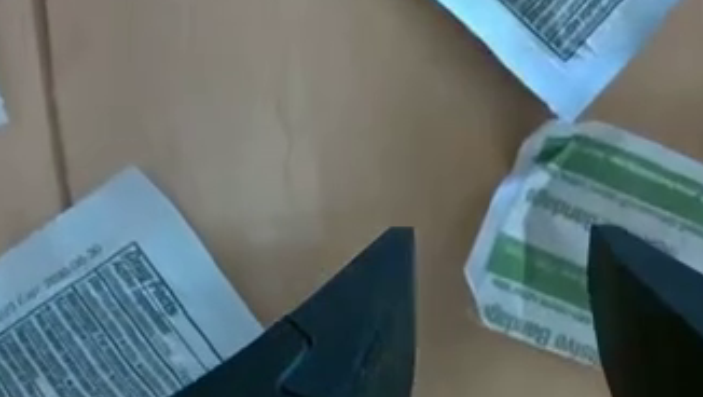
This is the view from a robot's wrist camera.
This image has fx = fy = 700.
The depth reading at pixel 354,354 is 6.9 centimeters.
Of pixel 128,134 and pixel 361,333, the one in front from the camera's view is pixel 361,333.
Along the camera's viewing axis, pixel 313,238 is 12.4 centimeters out.
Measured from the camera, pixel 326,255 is 12.4 centimeters away.
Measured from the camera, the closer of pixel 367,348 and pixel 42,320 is pixel 367,348.
